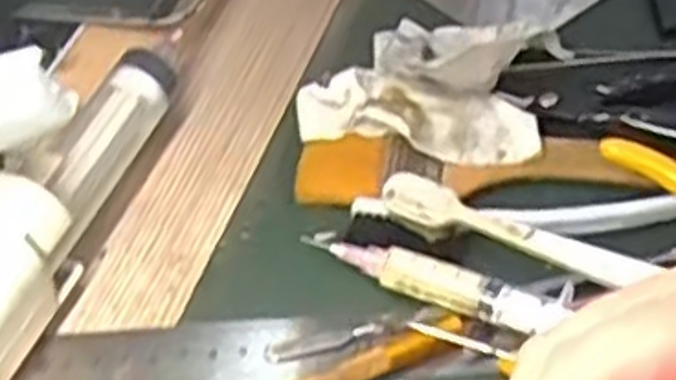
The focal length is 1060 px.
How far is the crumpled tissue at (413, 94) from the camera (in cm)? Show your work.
Edge pixels: (296, 115), (537, 122)
Physical span ≈ 9.4 cm
Apparent span = √((537 − 296)² + (122 − 115)²) = 241 px
Depth = focal length × physical span / apparent span = 1060 × 9.4 / 241 = 41.3 cm
